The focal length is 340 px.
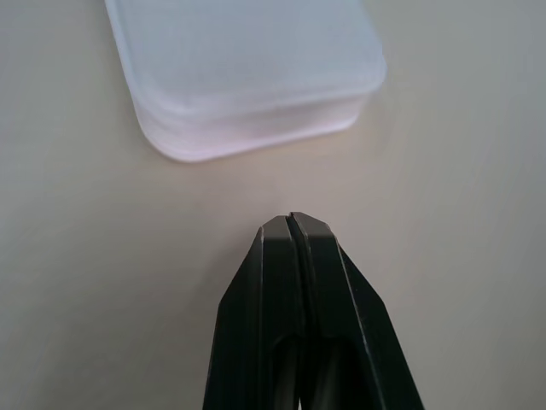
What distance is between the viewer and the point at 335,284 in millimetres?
63

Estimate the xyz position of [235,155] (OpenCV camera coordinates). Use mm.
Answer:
(-11, -16, 114)

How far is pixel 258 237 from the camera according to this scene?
76 mm

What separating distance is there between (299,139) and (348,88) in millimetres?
25

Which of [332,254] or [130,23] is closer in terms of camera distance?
[332,254]

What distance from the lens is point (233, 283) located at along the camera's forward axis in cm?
6.7

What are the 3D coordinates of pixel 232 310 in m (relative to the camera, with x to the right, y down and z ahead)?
(-0.007, 0.019, 0.061)

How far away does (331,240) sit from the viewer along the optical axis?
72mm

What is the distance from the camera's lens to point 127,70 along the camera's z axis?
0.102 metres

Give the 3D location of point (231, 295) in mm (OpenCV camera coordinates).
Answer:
(-7, 17, 64)

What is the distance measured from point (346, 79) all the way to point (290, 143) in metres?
0.029

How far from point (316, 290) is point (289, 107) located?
0.220 feet

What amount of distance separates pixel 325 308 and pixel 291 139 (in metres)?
0.075

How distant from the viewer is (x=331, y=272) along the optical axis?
6.5cm

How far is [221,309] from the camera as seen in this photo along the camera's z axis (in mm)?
63

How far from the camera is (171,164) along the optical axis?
0.107 meters

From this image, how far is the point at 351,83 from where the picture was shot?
10.8 centimetres

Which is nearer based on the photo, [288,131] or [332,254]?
[332,254]
